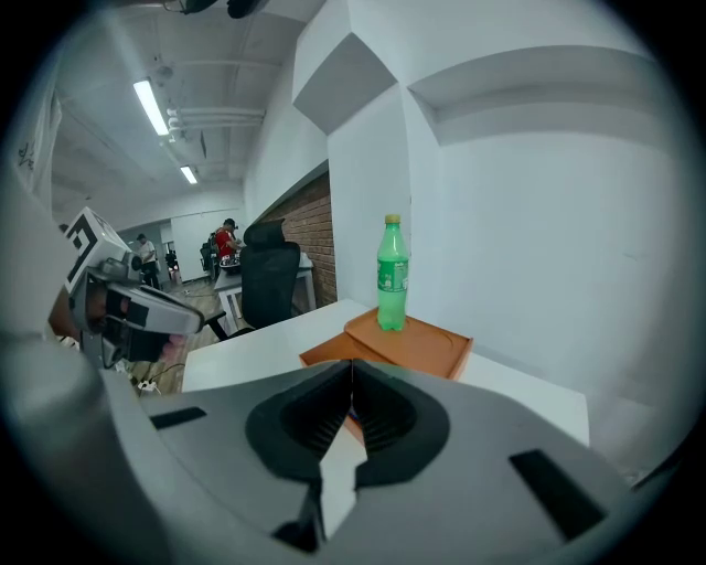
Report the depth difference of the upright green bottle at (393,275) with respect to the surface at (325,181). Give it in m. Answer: About -0.705 metres.
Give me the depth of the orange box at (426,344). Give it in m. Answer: About 0.295 metres.
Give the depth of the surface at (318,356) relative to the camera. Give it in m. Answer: About 0.332 metres.
